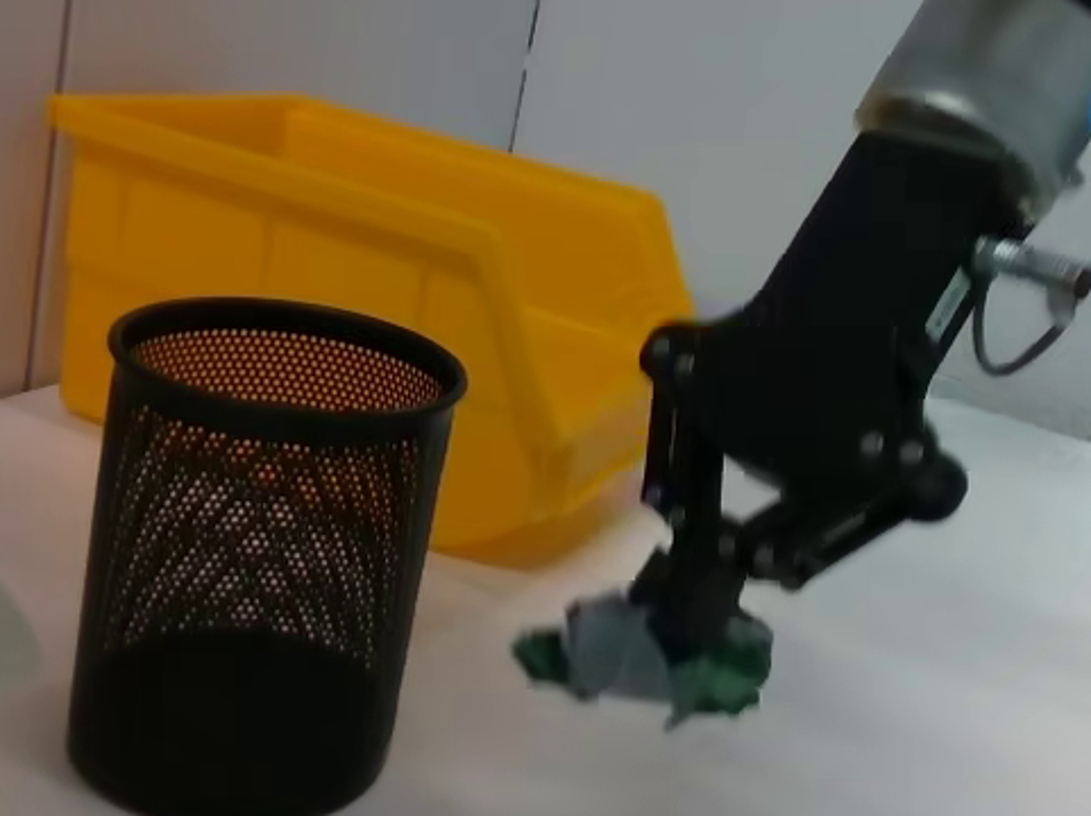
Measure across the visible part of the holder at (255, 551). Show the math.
Actual span ~ 7.6 cm
Edge pixels: (88, 547), (418, 583)
Span in pixels = sqrt((418 - 88)**2 + (583 - 547)**2) = 332 px
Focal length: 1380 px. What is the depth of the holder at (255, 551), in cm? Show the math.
Distance from the camera = focal length * actual span / span in pixels = 1380 * 7.6 / 332 = 31.6 cm
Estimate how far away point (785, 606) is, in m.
0.497
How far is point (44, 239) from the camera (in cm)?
53.6
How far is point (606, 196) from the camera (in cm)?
56.2
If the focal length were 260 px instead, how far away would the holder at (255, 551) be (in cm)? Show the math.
Distance from the camera = focal length * actual span / span in pixels = 260 * 7.6 / 332 = 6.0 cm
